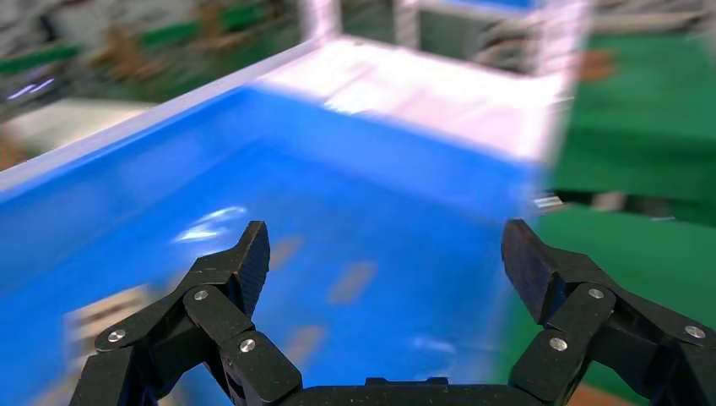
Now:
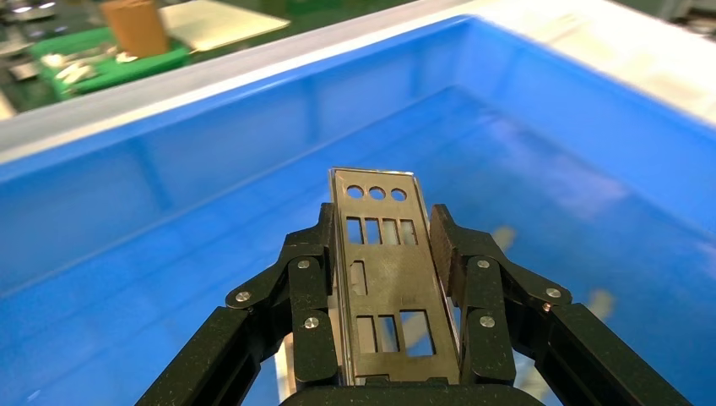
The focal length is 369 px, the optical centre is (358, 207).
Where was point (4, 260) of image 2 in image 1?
out of view
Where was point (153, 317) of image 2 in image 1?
out of view
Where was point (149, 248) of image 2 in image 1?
out of view
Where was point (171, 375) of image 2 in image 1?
on the gripper
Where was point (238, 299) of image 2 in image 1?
on the gripper
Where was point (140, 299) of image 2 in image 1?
out of view
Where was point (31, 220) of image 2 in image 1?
out of view
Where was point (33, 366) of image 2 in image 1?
out of view
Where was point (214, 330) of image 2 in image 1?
on the gripper
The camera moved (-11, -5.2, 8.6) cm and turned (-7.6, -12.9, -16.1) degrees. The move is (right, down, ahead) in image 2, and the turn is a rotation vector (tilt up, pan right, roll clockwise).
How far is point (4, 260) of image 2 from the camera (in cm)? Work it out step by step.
Match in image 1: out of view, so can't triangulate
Estimated depth ≈ 20.4 cm
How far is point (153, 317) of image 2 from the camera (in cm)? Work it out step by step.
Match in image 1: out of view, so can't triangulate
Estimated depth ≈ 21.1 cm
